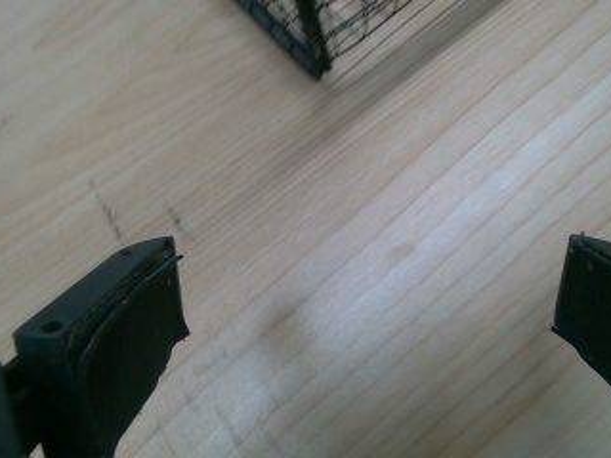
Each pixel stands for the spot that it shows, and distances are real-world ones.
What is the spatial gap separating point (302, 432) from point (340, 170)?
0.276 feet

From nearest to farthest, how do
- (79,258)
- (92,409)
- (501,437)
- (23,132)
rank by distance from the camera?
(92,409)
(501,437)
(79,258)
(23,132)

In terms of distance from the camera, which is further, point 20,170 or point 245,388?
point 20,170

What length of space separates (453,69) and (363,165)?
0.047 metres

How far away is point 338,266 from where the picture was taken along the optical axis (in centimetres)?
13.4

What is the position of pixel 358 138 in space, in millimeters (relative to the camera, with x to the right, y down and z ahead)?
(19, -32, 145)

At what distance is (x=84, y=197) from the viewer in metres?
0.166

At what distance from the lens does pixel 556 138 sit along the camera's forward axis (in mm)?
129

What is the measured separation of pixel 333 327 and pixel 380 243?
0.031 metres

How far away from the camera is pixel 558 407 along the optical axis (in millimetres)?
109

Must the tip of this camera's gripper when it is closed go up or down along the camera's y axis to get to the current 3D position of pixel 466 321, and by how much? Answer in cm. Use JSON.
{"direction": "down", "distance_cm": 2.0}

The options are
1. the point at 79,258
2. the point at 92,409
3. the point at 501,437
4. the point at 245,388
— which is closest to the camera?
the point at 92,409

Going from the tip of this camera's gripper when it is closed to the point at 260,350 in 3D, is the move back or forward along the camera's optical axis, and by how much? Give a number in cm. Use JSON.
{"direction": "forward", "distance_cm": 2.0}

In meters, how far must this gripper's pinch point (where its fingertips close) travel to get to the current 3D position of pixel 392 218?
0.028

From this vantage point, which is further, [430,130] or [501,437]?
[430,130]

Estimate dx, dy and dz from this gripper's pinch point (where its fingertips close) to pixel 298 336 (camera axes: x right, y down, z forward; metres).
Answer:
(-0.016, 0.027, 0.019)

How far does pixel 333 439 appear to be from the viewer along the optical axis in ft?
0.396

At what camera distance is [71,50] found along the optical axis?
18.9 cm

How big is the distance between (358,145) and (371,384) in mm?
78

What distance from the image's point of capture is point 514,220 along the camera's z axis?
12.5 cm

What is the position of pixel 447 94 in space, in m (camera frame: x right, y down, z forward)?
(0.049, -0.047, 0.141)

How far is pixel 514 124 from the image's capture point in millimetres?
133

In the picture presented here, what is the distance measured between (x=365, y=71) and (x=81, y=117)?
0.120 metres

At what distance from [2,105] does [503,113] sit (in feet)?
0.683

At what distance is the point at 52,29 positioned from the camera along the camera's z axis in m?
0.195

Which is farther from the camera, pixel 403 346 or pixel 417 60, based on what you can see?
pixel 417 60

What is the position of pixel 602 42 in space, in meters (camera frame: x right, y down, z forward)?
(0.099, -0.062, 0.134)
